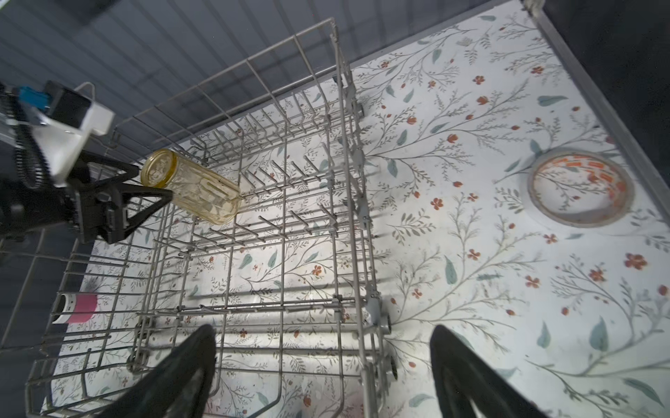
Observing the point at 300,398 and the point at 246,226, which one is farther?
the point at 246,226

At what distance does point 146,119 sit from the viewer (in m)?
0.65

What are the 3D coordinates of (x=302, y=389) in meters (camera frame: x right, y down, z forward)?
(-0.029, 0.248, 0.332)

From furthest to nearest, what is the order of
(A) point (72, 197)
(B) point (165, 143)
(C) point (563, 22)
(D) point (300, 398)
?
(B) point (165, 143)
(C) point (563, 22)
(D) point (300, 398)
(A) point (72, 197)

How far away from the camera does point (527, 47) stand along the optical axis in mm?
369

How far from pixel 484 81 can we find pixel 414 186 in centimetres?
19.9

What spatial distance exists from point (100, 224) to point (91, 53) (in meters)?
0.44

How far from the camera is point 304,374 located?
337 millimetres

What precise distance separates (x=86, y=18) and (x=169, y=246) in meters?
0.42

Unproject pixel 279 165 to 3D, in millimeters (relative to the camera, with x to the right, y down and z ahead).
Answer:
(-92, -75, 498)

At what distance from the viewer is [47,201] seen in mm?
240

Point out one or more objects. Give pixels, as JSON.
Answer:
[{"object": "amber glass", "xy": [195, 193]}]

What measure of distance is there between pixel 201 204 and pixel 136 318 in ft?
1.13

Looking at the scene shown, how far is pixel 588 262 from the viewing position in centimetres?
26.1

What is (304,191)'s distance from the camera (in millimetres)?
448

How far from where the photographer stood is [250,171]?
50.2 cm

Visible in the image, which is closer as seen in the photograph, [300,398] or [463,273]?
[463,273]

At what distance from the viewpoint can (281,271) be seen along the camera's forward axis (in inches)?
16.18
